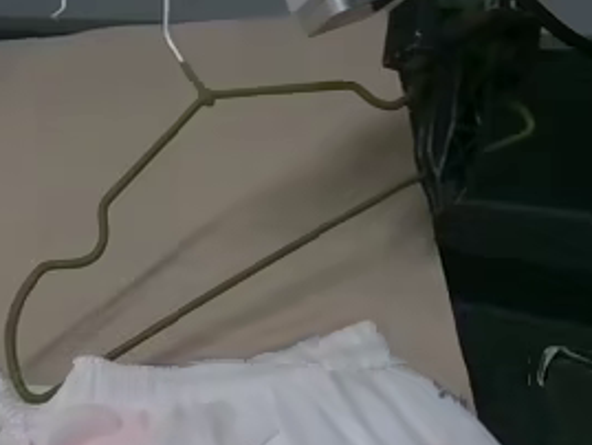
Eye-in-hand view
point x=223, y=386 depth (from camera) (millimetres) = 345
point x=104, y=426 depth (millimetres) = 331
point x=214, y=443 vs point x=168, y=247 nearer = point x=214, y=443
est. distance point x=223, y=386 to point x=104, y=426 (millimetres) = 50
deeper of point x=322, y=18 and point x=40, y=419 = point x=322, y=18
range to point x=135, y=276 (millimetres) = 451
